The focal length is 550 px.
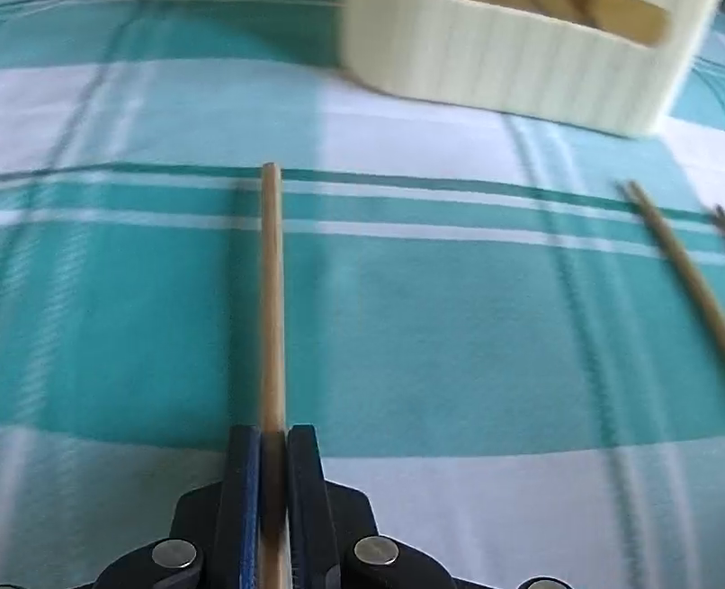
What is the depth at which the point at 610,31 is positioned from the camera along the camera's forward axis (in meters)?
0.191

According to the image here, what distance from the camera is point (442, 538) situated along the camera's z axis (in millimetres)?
119

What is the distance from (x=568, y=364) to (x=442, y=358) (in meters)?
0.039

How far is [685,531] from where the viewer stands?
0.125m

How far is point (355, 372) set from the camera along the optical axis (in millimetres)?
142

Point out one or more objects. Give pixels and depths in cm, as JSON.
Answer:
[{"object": "single chopstick", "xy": [272, 301], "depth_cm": 14.5}]

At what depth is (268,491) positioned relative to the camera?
0.107 m

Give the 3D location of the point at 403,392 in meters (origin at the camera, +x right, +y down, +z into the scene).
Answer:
(0.011, 0.025, 0.140)

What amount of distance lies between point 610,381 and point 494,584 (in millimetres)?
69

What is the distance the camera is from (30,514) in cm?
10.4

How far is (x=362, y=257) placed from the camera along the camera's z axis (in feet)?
0.543

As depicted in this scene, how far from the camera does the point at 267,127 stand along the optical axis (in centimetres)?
19.8

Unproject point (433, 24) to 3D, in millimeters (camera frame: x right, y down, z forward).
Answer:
(30, -102, 193)

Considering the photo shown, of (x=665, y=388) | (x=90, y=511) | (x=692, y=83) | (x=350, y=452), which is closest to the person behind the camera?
(x=90, y=511)

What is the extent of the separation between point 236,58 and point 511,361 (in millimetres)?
173

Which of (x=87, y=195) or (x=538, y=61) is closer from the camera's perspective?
(x=87, y=195)

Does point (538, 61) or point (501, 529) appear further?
point (538, 61)

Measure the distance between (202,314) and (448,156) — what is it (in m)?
0.109
